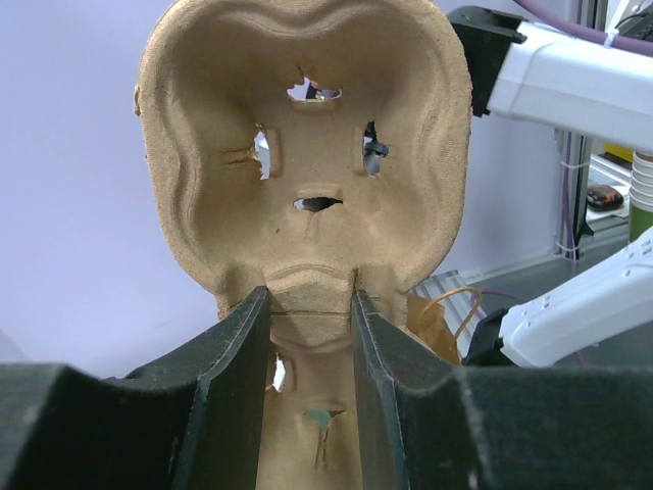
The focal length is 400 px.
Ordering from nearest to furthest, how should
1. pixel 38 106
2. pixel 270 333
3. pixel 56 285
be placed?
1. pixel 270 333
2. pixel 38 106
3. pixel 56 285

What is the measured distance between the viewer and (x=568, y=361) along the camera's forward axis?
566mm

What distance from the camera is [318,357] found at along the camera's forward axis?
0.160 m

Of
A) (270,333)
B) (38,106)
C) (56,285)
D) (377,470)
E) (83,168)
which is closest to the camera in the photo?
(377,470)

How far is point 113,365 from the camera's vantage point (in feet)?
2.592

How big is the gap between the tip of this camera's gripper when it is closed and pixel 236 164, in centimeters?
5.9

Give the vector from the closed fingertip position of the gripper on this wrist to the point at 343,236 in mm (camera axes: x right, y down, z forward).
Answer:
(12, -24, 9)

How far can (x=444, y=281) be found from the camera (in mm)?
764

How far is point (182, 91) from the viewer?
5.10 inches

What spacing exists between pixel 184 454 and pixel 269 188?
0.124 meters

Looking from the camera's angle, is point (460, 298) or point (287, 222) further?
point (460, 298)

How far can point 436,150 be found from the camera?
12.5cm

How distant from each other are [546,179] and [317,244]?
66.5cm

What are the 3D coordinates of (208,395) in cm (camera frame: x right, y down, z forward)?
(-2.1, 2.6, 7.0)

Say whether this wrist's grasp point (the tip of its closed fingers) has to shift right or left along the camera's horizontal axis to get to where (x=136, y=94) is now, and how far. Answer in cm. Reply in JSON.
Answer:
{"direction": "left", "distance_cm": 5.6}

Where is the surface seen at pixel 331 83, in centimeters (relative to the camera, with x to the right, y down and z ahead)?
(0.1, -6.3, 14.9)

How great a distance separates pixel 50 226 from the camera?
62.1 centimetres

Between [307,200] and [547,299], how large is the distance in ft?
1.105

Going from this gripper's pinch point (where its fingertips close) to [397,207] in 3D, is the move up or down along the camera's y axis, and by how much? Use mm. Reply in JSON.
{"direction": "up", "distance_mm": 35}

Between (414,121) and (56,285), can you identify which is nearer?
(414,121)

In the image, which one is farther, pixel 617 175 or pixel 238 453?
pixel 617 175

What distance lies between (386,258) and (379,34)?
2.92 inches

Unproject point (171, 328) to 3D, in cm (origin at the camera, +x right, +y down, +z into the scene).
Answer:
(-29.9, 14.9, 75.7)

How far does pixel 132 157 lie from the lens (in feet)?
1.911

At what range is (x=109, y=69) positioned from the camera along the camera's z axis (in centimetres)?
52.0

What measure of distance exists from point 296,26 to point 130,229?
608mm

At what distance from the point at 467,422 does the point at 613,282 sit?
1.248 ft
